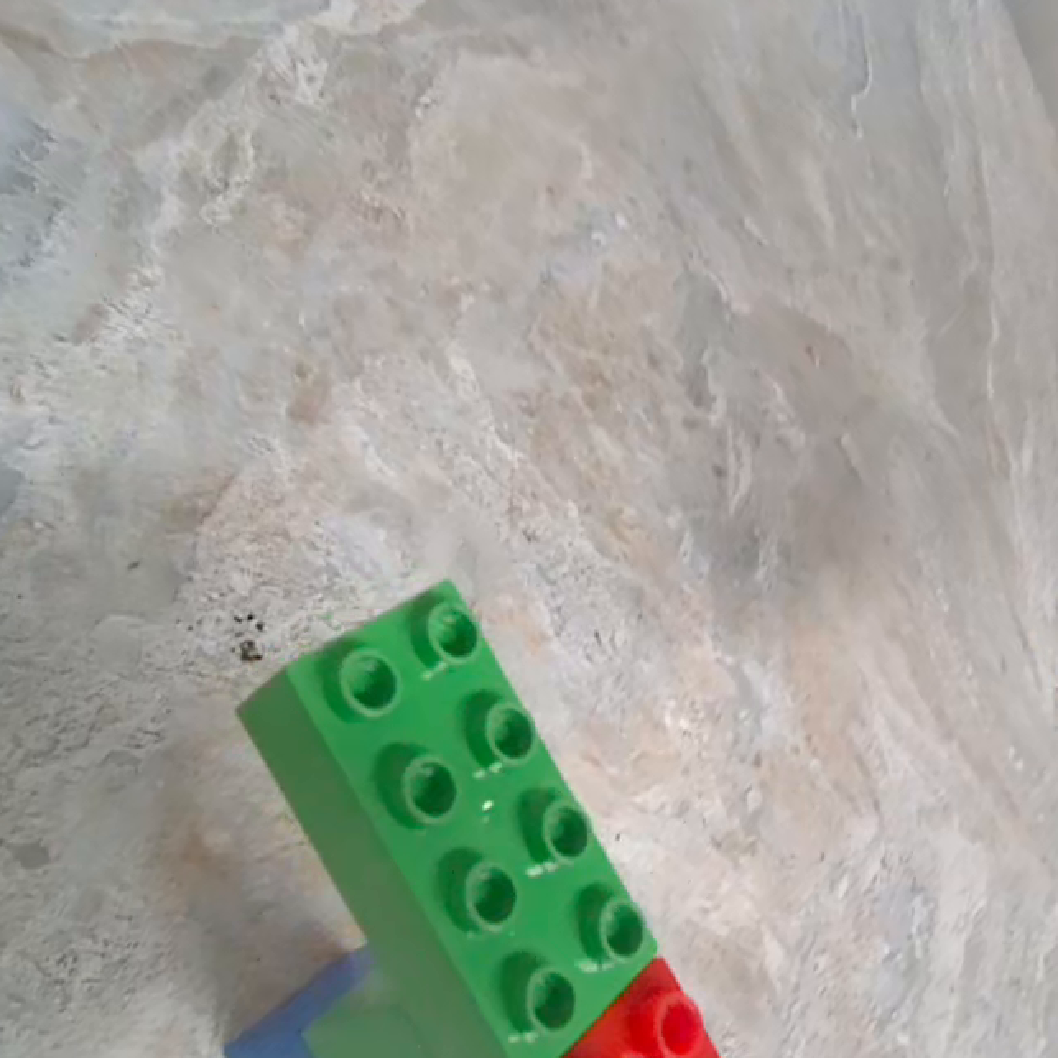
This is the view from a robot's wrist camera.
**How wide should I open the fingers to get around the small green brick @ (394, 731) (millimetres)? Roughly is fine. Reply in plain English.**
The small green brick @ (394, 731) is roughly 33 millimeters across.

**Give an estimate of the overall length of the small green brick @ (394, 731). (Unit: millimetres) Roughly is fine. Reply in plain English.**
The overall length of the small green brick @ (394, 731) works out to 58 millimeters.

